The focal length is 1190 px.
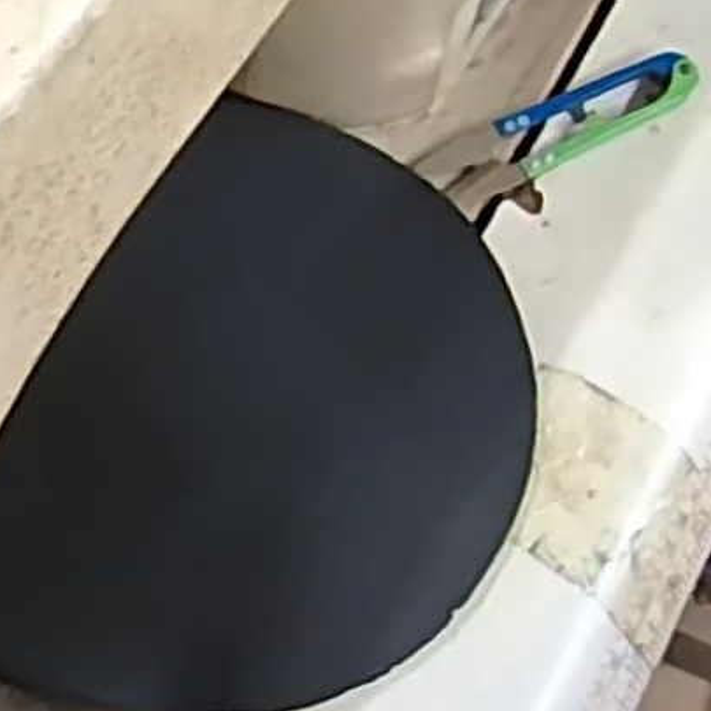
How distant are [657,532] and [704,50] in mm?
174

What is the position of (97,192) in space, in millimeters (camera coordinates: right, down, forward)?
(-39, -25, 180)

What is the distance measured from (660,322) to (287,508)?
14.1cm

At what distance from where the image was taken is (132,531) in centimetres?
35.1

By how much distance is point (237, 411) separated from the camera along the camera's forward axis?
36.8 centimetres

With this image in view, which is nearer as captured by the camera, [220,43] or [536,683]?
[220,43]

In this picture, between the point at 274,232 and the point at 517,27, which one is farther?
the point at 517,27

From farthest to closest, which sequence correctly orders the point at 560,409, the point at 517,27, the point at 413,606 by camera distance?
the point at 517,27 → the point at 560,409 → the point at 413,606

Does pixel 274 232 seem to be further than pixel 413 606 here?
Yes

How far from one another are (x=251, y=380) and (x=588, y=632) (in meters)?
0.128

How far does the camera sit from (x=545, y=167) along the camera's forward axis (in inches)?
16.32

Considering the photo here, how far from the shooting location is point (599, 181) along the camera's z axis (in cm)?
41.6

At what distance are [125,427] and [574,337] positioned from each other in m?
0.148

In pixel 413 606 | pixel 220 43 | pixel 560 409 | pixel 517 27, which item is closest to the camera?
pixel 220 43

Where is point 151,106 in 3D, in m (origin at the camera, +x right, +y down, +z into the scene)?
(-0.031, -0.038, 0.184)

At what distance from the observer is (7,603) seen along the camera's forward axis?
1.108 feet

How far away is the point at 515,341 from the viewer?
0.381m

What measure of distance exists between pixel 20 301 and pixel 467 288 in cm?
23.1

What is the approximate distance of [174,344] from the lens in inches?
14.58

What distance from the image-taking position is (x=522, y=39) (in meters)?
0.437

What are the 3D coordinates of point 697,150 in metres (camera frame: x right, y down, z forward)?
(0.117, -0.070, 0.428)

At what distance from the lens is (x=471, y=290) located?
0.388m

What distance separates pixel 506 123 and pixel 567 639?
0.176 meters
